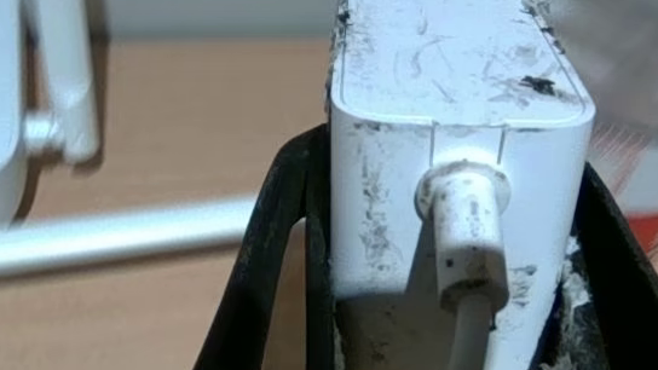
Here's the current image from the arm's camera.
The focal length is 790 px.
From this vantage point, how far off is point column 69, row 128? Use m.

Estimated at 0.299 m.

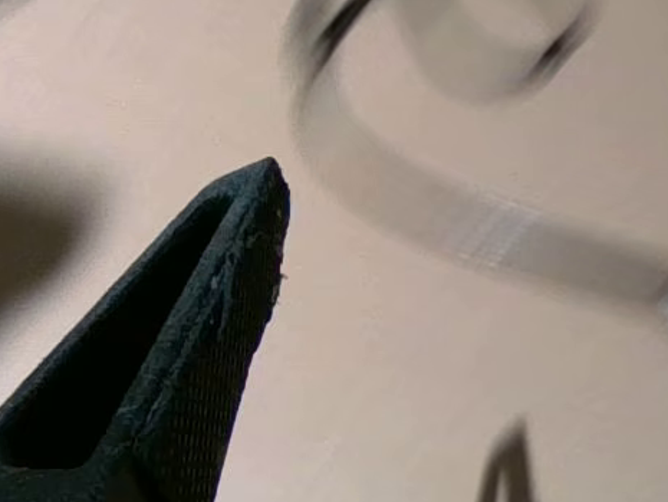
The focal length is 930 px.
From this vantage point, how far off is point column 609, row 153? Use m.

Estimated at 0.307 m.

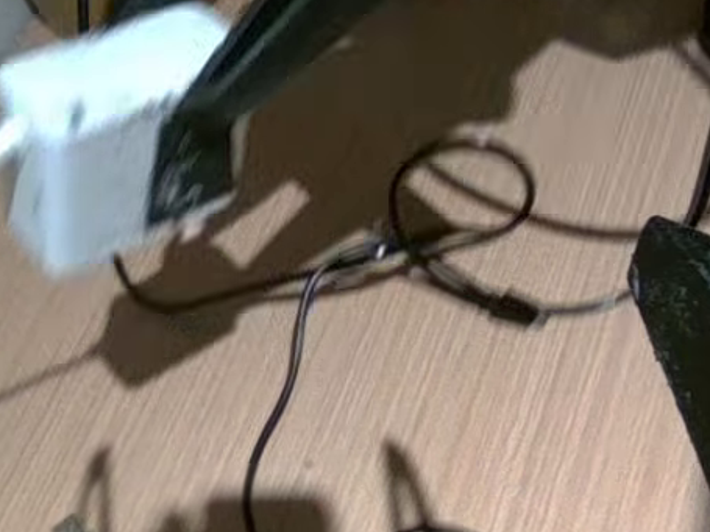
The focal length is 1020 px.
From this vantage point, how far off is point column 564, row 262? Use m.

Estimated at 0.449 m.

